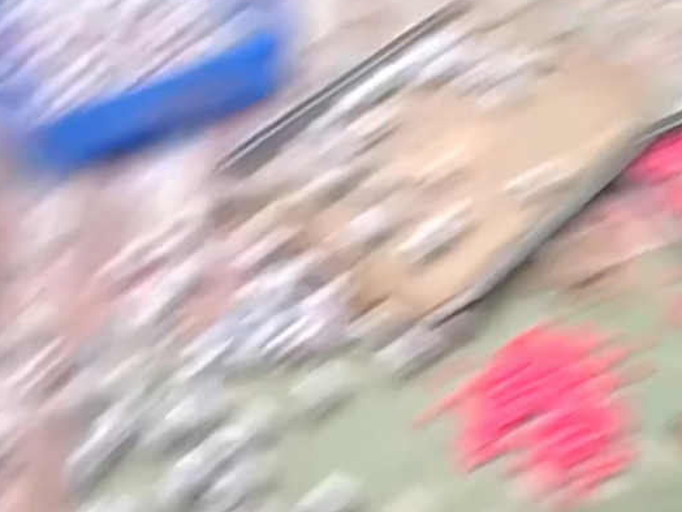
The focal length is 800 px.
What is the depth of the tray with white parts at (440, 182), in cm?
66.2
